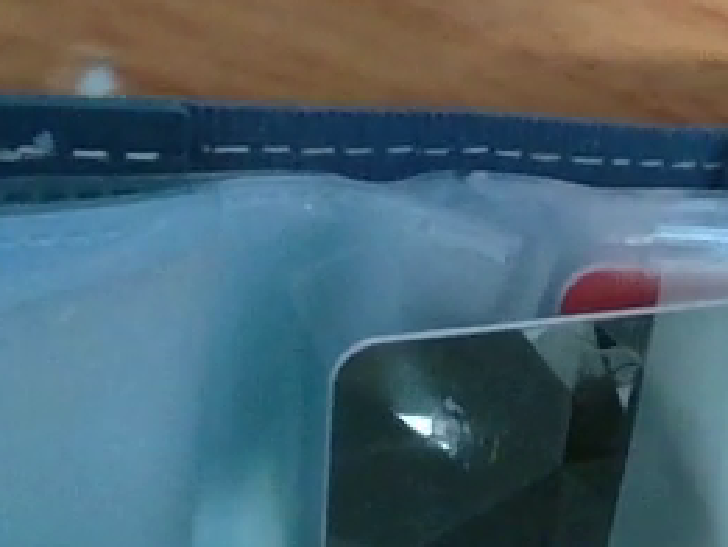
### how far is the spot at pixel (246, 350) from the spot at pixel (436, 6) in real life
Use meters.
0.028 meters

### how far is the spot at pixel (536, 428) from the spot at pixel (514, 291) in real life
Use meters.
0.010 meters

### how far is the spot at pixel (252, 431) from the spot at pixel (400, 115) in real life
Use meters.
0.026 meters

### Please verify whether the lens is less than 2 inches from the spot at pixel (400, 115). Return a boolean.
False

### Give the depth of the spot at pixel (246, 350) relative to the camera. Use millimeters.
79 millimeters

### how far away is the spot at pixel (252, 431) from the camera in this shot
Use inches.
3.2 inches

